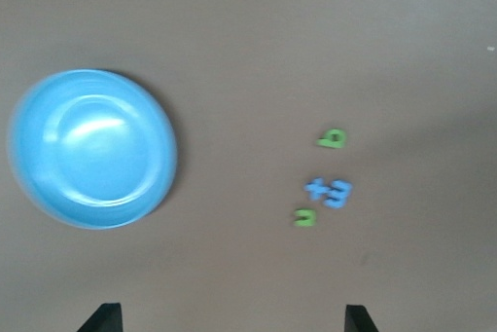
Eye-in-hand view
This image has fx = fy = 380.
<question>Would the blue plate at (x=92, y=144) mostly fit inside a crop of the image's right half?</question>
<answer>no</answer>
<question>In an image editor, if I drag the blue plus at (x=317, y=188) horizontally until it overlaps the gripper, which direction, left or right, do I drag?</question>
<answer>left</answer>
